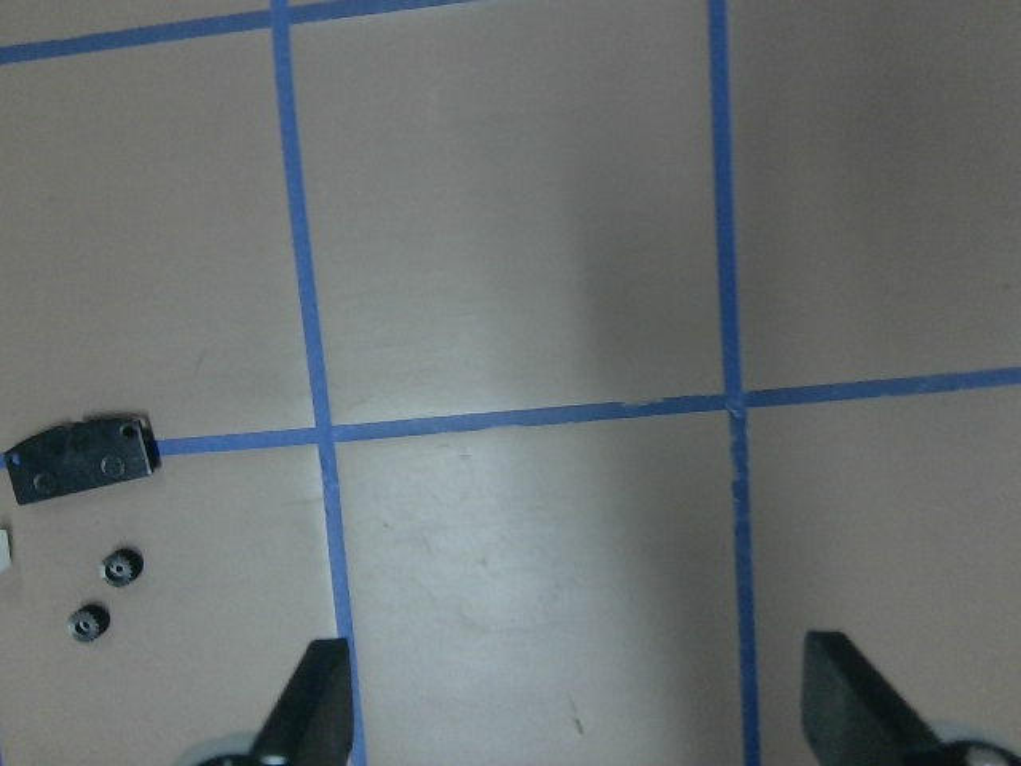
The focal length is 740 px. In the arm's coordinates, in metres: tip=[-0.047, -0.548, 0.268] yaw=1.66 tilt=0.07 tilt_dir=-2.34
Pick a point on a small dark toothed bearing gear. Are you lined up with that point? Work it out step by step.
Small dark toothed bearing gear: at (122, 567)
Spot straight below the gripper: (562, 456)
Error right in the picture ~ -0.272 m
Error up in the picture ~ -0.065 m
Picture right, in the arm's axes = (cos(yaw), sin(yaw)) = (cos(1.66), sin(1.66)) = (-0.089, 0.996)
Picture up, in the arm's axes = (-sin(yaw), cos(yaw)) = (-0.996, -0.089)
Move = error right * picture right + error up * picture up = -0.272 * (-0.089, 0.996) + (-0.065) * (-0.996, -0.089) = (0.089, -0.265) m
New position = tip + move = (-0.047, -0.548) + (0.089, -0.265) = (0.042, -0.813) m
Length of the move = sqrt(0.089**2 + (-0.265)**2) = 0.280 m
Lined up (within 0.02 m)? 0.280 >= 0.02, so no
